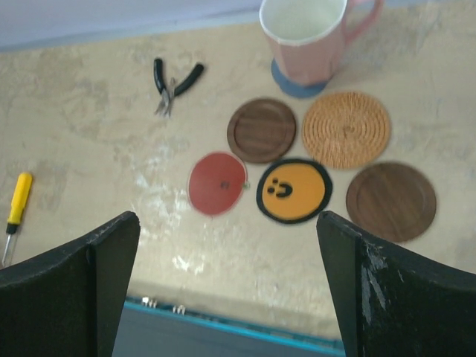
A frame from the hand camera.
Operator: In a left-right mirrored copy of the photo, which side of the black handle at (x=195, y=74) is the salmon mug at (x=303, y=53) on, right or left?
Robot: left
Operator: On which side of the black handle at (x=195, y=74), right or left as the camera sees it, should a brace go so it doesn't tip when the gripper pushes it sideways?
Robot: left
